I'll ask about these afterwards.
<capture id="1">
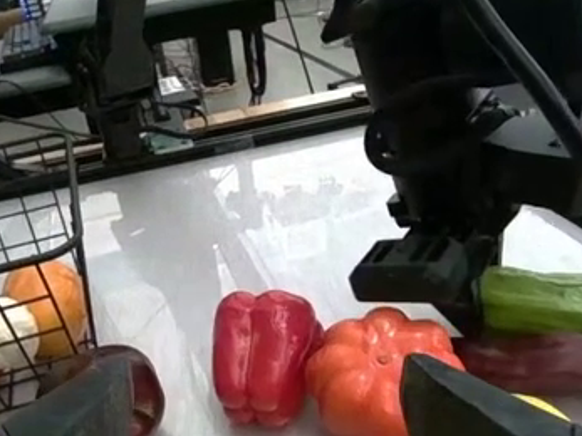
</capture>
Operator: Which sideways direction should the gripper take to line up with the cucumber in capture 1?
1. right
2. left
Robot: 1. right
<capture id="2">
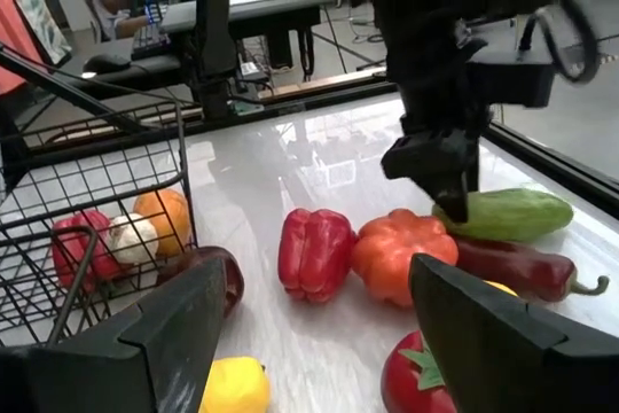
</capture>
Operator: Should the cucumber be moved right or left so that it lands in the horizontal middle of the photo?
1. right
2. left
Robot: 2. left
